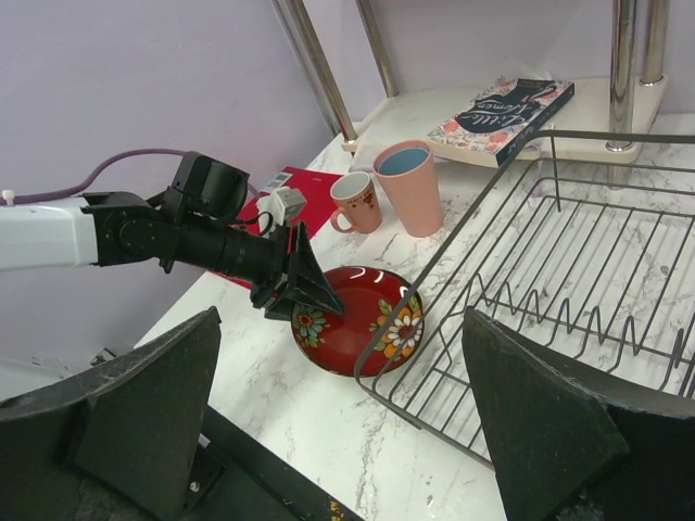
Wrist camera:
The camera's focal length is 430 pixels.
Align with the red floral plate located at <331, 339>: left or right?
For the red floral plate located at <331, 339>, it's left.

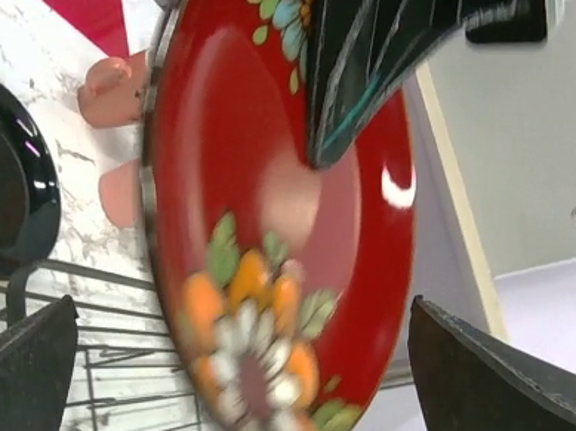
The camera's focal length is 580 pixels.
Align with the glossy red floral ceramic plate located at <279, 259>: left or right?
For the glossy red floral ceramic plate located at <279, 259>, it's right.

